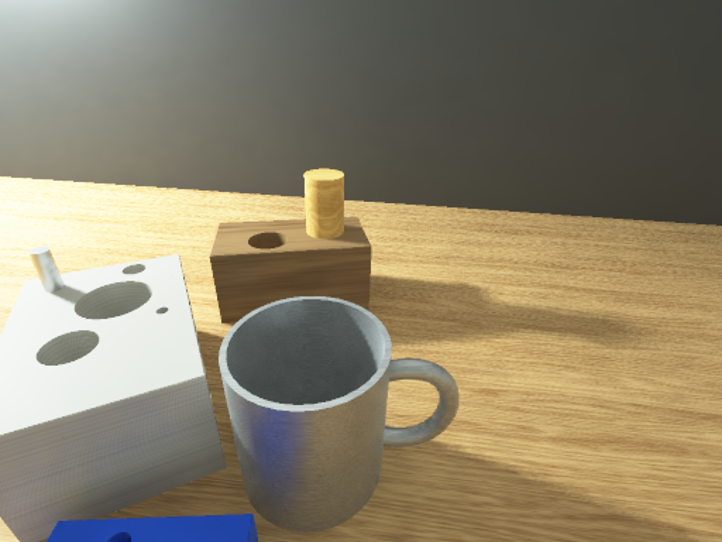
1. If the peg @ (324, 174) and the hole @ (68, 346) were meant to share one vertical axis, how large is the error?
7.8 inches
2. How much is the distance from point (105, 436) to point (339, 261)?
7.5 inches
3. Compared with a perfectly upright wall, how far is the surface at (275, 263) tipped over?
0 deg
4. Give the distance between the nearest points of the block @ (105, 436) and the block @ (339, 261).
0.8 inches
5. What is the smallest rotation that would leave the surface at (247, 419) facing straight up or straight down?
90 deg
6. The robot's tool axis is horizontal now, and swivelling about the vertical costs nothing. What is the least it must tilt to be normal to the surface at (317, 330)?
0 deg
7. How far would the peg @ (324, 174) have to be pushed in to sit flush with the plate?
2.0 inches
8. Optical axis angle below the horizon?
30 deg
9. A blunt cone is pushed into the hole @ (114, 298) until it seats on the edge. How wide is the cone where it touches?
1.6 inches
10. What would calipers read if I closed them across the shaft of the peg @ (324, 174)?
1.3 inches
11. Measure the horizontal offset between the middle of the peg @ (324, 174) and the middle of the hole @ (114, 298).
6.5 inches
